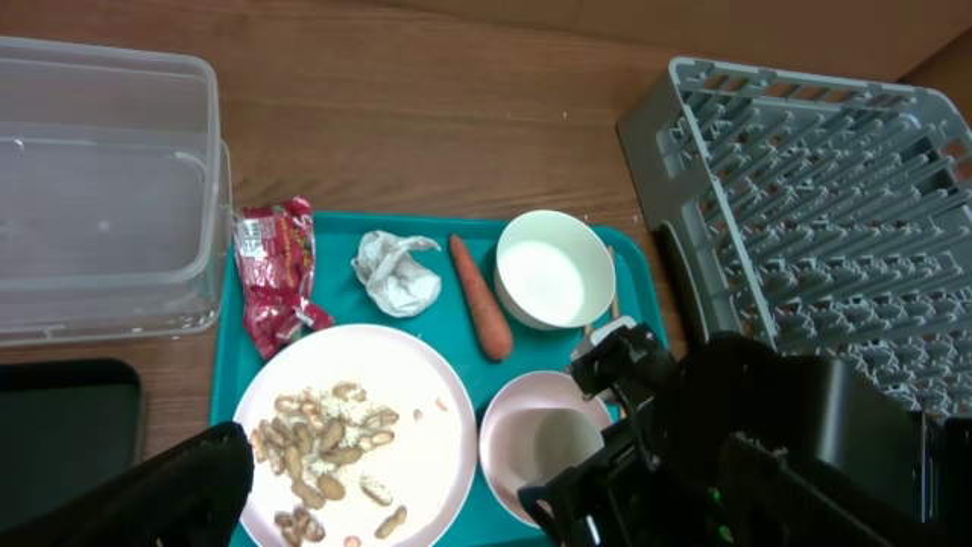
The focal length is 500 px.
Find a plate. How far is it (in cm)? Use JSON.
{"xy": [372, 356], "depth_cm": 41.3}
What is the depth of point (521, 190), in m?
0.547
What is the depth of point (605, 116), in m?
0.633
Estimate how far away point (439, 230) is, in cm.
48.6
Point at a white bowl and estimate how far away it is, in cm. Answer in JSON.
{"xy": [555, 265], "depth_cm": 48.2}
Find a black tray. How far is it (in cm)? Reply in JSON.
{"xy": [72, 401], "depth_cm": 35.0}
